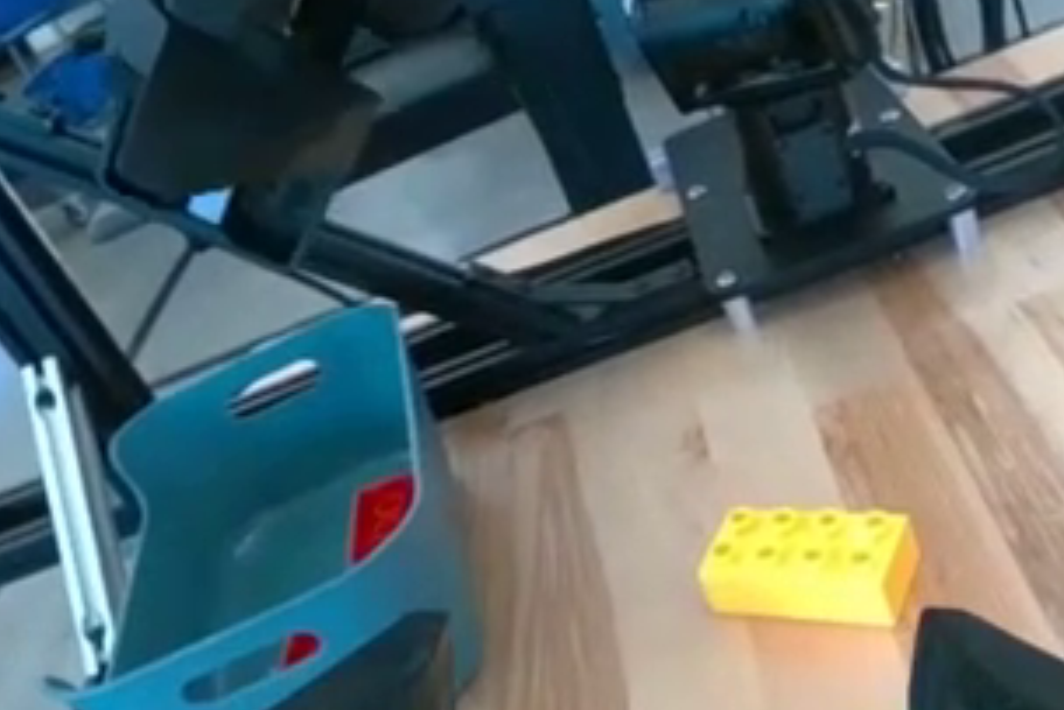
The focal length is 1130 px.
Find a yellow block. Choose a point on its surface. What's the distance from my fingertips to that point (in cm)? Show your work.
Where the fingertips would meet: at (693, 665), depth ≈ 10.9 cm
Yellow block: at (803, 564), depth ≈ 36.0 cm
Ahead = object depth - fingertip depth = 36.0 - 10.9 = 25.1 cm
Right of the fingertips ≈ 6.0 cm
Down from the fingertips ≈ 1.1 cm
Distance = √(ahead² + right² + down²) = √(25.1² + 6.0² + 1.1²) = 25.8 cm
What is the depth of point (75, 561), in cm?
51.6
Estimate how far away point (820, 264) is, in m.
0.507
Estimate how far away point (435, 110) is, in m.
0.889
